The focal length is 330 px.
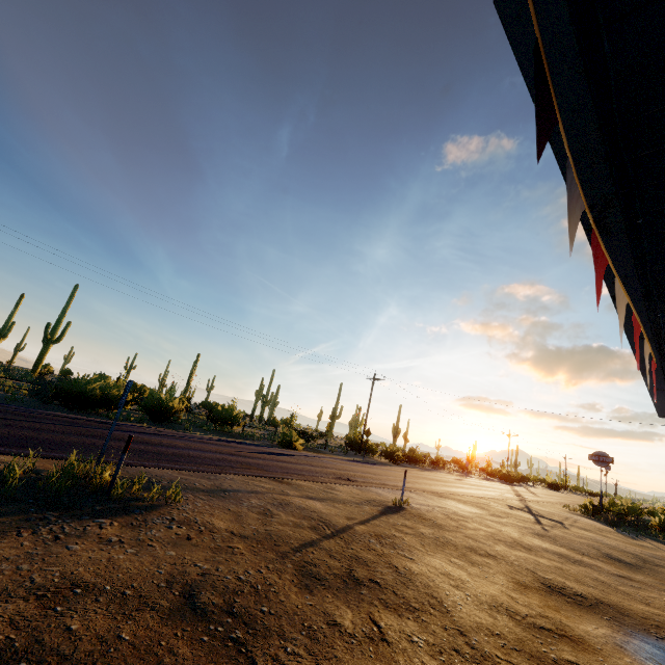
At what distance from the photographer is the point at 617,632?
17.6 feet

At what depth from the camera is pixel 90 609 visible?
9.11 ft

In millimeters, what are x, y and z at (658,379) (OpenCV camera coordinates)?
(5159, 749, 5266)

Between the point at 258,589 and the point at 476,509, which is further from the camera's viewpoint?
the point at 476,509

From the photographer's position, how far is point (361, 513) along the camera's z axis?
8.38m

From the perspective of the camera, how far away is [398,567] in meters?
5.36

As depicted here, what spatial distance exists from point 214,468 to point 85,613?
6.68 metres

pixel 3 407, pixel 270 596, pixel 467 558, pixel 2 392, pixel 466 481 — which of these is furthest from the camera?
pixel 466 481

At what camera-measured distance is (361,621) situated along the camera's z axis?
367cm

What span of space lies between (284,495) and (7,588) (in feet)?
19.3

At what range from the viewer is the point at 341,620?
3582 millimetres

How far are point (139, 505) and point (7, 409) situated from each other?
9.48 m

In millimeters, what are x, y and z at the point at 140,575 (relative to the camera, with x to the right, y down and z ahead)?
(-1970, 2493, 3416)

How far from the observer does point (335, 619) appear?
3.57 metres

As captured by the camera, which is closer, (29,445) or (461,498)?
(29,445)

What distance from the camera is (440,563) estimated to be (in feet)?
20.1

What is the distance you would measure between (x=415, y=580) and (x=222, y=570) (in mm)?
2965

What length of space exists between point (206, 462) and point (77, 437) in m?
3.38

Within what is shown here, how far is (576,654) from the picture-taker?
4234mm

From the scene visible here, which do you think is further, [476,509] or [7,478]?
[476,509]

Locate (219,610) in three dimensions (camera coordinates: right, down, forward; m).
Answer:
(-1.10, 2.70, 3.23)

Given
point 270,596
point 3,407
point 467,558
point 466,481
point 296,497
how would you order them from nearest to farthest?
point 270,596
point 467,558
point 296,497
point 3,407
point 466,481

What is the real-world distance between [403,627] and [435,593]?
1341mm
